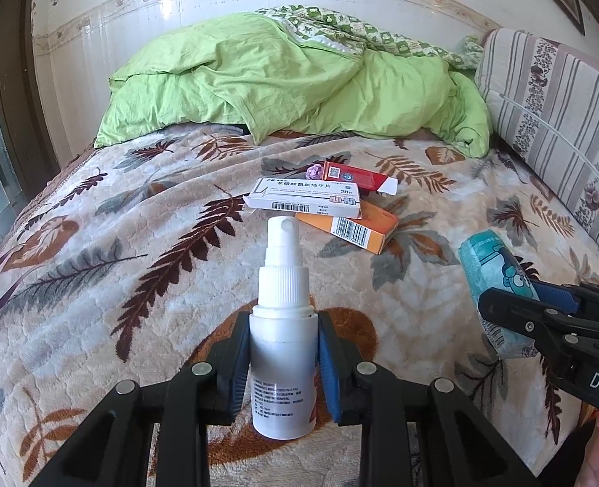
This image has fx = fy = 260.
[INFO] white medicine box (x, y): (307, 196)
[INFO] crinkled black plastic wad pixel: No crinkled black plastic wad in view
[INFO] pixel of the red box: (355, 176)
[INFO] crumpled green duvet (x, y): (286, 81)
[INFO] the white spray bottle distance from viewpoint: 4 inches
